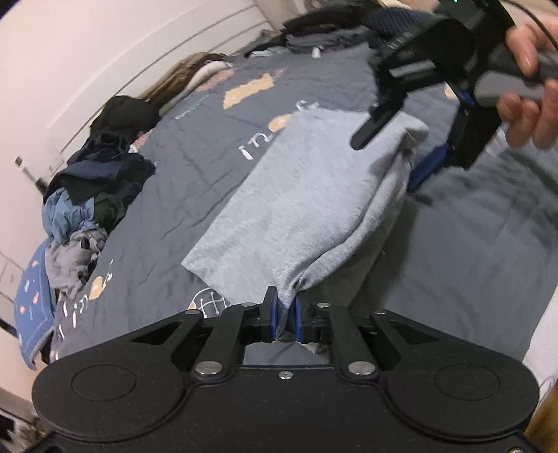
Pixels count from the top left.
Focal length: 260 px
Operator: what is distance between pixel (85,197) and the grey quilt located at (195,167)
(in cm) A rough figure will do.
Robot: 35 centimetres.
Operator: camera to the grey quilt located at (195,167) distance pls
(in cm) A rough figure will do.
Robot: 56 centimetres.
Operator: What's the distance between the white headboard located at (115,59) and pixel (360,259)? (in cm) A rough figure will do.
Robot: 183 centimetres.
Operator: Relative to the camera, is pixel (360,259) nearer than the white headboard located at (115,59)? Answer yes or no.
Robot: Yes.
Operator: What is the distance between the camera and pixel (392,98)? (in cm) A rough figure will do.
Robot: 16 centimetres.
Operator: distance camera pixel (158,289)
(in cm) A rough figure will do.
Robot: 36 centimetres.
